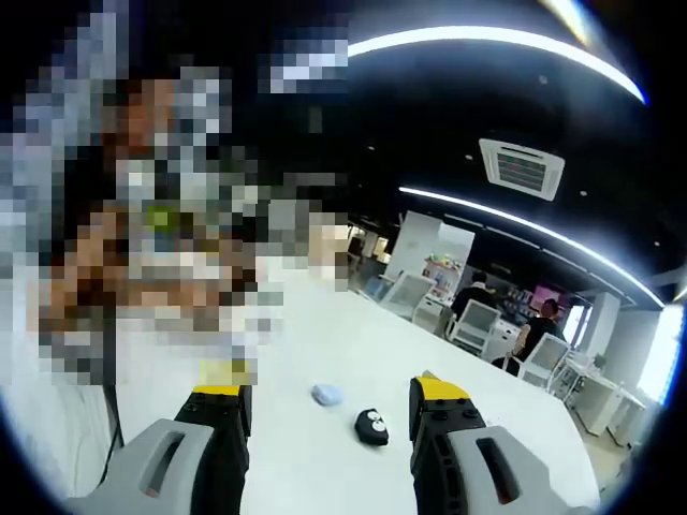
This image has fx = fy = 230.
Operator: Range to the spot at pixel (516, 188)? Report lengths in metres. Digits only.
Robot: 1.874
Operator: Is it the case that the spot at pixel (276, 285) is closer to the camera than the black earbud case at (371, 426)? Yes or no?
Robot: no
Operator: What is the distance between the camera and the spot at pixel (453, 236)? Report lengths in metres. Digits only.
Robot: 3.690
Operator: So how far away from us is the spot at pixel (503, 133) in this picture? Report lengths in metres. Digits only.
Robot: 1.406
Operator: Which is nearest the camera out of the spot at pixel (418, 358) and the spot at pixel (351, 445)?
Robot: spot at pixel (351, 445)
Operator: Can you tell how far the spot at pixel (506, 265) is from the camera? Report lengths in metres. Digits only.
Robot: 4.408
